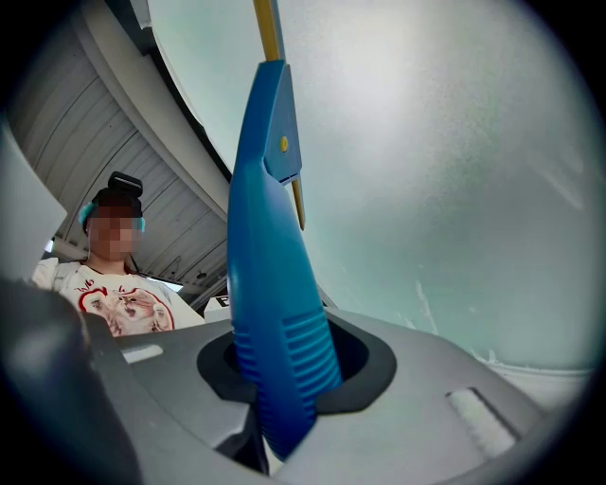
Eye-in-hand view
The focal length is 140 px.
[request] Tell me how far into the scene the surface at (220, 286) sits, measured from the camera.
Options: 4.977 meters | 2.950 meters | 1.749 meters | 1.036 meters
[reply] 2.950 meters
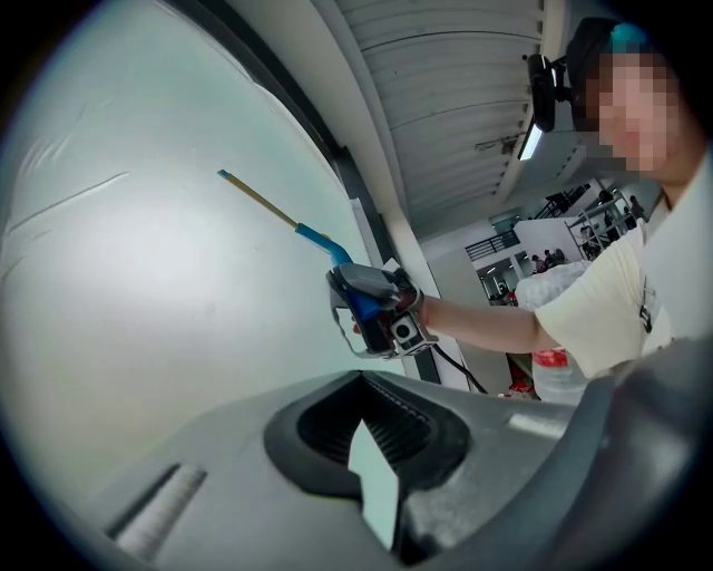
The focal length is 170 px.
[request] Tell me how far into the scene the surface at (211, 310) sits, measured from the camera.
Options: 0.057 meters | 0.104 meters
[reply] 0.104 meters
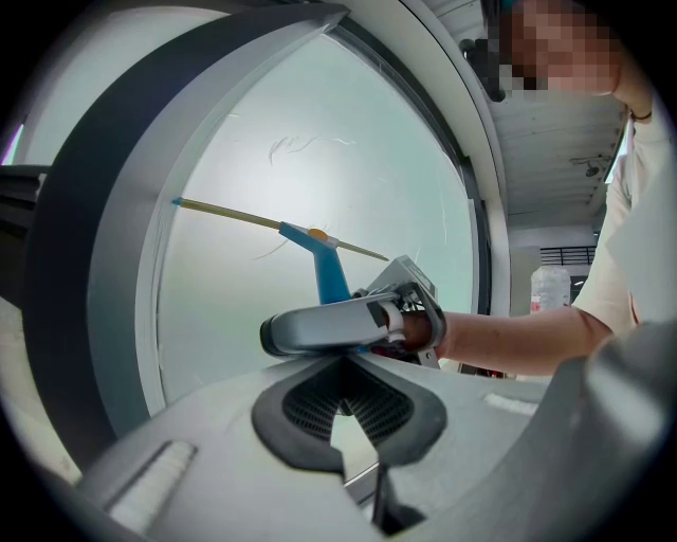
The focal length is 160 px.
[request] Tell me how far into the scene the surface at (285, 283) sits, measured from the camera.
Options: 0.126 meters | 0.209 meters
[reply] 0.209 meters
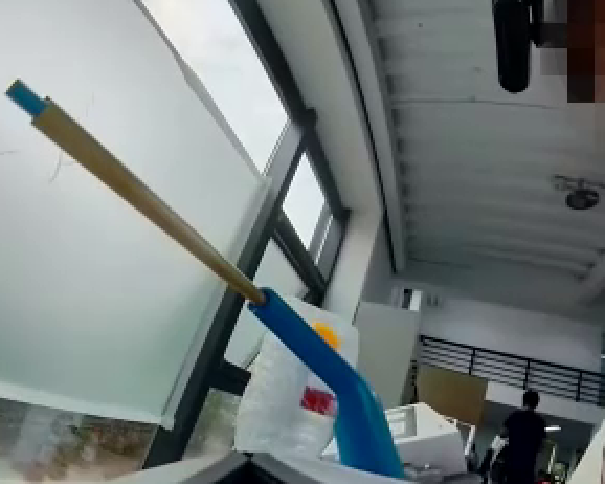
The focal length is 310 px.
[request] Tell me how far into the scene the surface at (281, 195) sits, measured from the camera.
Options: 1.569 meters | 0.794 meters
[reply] 1.569 meters
